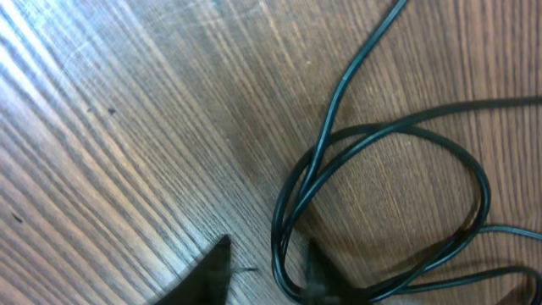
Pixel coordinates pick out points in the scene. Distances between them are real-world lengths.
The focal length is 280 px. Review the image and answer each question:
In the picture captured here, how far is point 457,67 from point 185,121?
10.0cm

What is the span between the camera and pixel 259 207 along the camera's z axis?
11.6cm

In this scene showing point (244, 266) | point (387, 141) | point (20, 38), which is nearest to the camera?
point (20, 38)

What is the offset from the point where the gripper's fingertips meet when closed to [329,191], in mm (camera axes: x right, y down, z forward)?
(25, -18, 21)

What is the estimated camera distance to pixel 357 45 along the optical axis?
9.2 cm

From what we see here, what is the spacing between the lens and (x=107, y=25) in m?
0.08

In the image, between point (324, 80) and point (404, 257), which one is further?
point (404, 257)

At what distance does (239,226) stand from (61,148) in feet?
0.24

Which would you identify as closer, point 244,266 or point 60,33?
point 60,33

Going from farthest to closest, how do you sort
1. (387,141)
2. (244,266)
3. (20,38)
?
(244,266) → (387,141) → (20,38)

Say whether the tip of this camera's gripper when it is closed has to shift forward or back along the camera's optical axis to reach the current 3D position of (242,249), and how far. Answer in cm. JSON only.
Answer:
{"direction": "forward", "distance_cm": 3.1}

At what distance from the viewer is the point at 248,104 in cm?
9.7

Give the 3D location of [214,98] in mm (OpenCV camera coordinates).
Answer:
(-20, -19, 95)

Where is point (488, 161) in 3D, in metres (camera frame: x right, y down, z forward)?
(0.093, 0.003, 0.117)

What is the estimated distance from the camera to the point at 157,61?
88mm

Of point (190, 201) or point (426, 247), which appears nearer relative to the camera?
point (190, 201)

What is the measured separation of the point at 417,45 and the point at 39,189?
14.8cm

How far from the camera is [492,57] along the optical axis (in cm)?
9.7

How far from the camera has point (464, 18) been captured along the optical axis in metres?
0.09

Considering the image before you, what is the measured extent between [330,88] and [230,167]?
0.05 m

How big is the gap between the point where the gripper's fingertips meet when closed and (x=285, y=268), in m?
0.04

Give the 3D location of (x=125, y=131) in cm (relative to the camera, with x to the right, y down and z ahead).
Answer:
(-5.2, -0.8, 9.7)

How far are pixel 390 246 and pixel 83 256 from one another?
14.2 cm

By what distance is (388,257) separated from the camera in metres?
0.14

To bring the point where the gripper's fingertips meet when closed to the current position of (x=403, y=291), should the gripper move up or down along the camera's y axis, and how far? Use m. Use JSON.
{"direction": "down", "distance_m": 0.041}

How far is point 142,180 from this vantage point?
106mm
